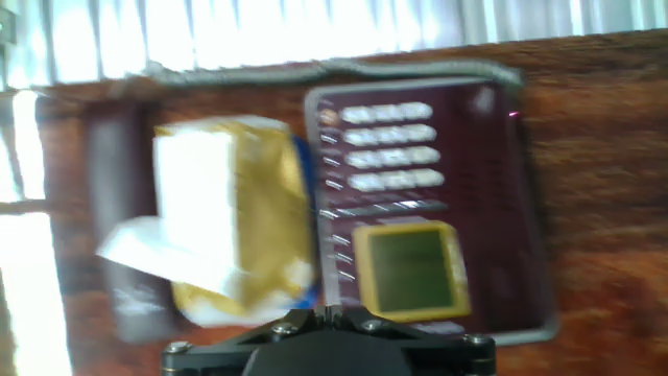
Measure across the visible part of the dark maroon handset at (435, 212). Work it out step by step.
Real size ≈ 16.6 cm
Opposite edges: (318, 225), (533, 203)
Apparent size = √((533 − 318)² + (225 − 203)²) = 216 px
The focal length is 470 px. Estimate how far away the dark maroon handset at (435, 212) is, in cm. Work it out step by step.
Distance = focal length × real size ÷ apparent size = 470 × 16.6 ÷ 216 = 36.1 cm
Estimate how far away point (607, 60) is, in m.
0.418
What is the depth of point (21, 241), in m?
0.387
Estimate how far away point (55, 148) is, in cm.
39.1
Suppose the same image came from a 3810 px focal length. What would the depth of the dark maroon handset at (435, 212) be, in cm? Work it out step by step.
Distance = focal length × real size ÷ apparent size = 3810 × 16.6 ÷ 216 = 292.8 cm
